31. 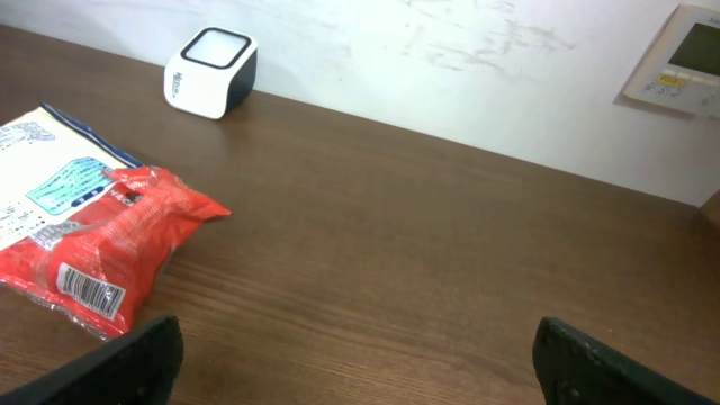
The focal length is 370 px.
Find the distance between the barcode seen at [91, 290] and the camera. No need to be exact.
around 9 inches

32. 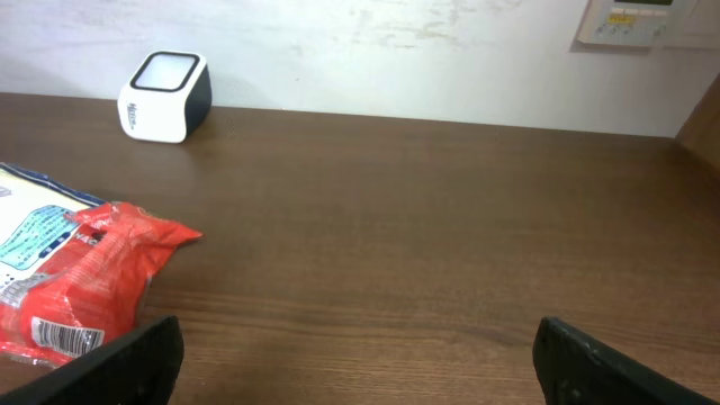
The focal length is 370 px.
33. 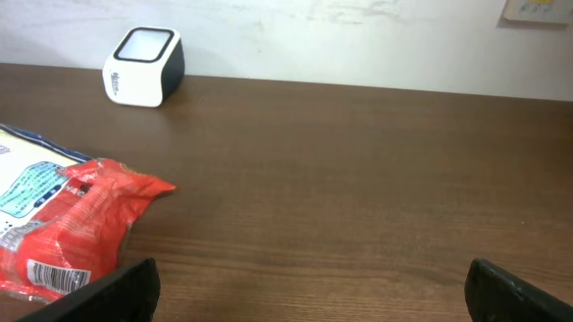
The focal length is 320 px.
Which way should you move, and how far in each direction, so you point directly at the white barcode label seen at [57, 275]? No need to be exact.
left: 7 inches, down: 4 inches

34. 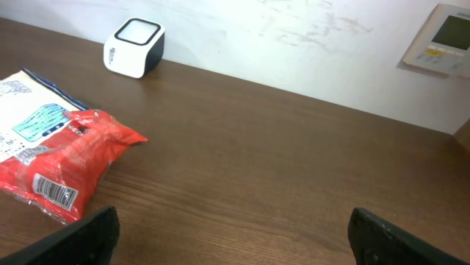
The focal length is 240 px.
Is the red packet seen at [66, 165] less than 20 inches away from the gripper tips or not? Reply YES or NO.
YES

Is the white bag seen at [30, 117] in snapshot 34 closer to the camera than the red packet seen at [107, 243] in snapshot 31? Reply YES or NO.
NO

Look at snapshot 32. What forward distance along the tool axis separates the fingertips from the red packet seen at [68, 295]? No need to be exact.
around 4 inches

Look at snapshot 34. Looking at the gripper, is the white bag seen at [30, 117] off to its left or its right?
left

